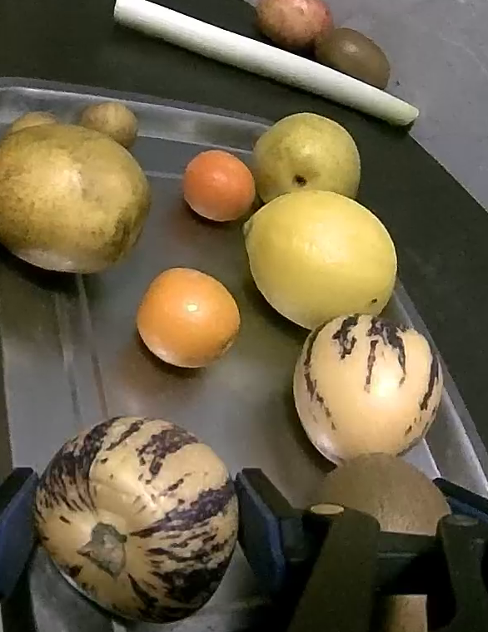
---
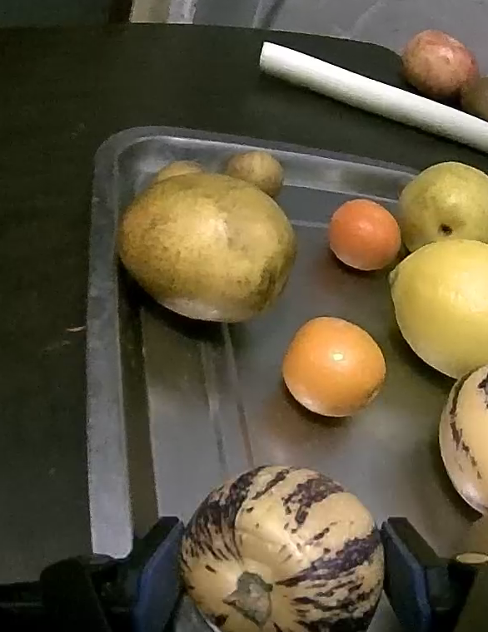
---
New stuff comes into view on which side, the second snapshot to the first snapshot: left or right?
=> Right
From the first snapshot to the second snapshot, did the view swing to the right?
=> No
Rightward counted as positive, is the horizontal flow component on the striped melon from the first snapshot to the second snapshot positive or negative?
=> Positive
